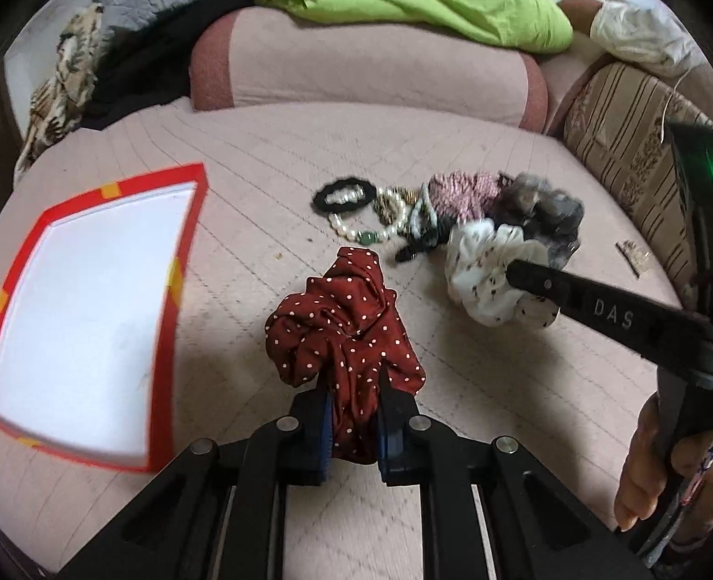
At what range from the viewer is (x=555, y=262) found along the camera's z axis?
0.22 m

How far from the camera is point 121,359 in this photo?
0.14 m

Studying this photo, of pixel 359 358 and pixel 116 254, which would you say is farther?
pixel 116 254

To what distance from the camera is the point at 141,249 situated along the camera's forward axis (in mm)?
197

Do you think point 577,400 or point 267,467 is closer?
point 267,467

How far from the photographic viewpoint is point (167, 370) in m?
0.14

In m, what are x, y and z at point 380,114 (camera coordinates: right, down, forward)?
(0.039, -0.286, 0.398)

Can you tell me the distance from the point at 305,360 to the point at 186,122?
48.8 centimetres

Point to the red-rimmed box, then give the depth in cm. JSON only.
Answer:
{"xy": [181, 245], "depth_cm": 17.8}

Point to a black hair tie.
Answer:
(340,195)

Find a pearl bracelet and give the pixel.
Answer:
(380,229)

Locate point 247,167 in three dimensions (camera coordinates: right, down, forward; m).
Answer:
(-0.122, -0.138, 0.281)

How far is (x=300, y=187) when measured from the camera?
26.7cm

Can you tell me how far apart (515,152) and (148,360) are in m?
0.56

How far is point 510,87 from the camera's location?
434 mm

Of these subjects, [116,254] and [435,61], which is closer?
[116,254]

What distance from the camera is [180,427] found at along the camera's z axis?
0.13 meters

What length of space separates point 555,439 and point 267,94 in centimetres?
62.7

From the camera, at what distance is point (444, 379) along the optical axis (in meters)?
0.18

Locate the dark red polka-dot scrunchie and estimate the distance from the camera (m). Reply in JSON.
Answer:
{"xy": [343, 328], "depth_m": 0.118}

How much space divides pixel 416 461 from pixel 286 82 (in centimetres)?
56.3
